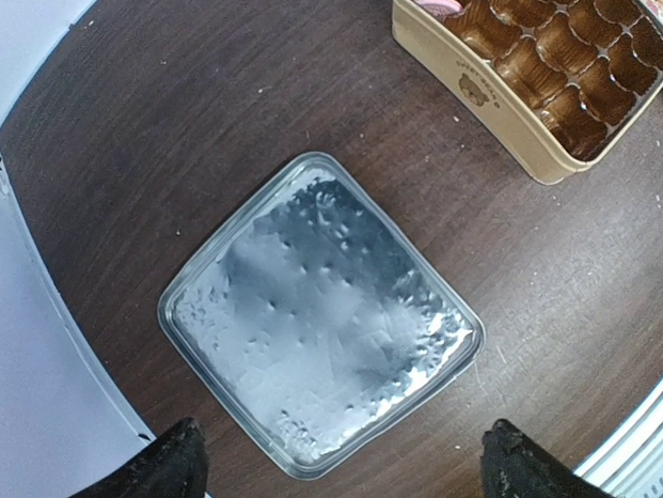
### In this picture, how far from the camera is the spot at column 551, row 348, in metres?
About 0.23 m.

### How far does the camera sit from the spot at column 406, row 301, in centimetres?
That's 24 cm.

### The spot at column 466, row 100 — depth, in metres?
The spot at column 466, row 100 sits about 0.24 m away.

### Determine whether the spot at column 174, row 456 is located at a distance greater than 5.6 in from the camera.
No

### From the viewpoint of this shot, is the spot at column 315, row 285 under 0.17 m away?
No

